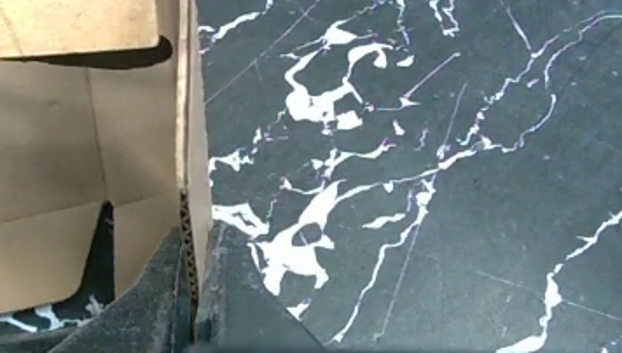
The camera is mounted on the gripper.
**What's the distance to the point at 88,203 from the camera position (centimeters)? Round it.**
I'd estimate 22 centimeters.

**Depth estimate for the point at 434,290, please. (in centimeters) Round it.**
21 centimeters from the camera.

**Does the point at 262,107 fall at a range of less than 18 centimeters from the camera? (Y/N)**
N

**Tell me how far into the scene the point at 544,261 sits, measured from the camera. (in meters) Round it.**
The camera is 0.22 meters from the point at 544,261.

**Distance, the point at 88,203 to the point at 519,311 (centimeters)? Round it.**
I'd say 13 centimeters.

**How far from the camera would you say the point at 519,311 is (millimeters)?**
212 millimeters.

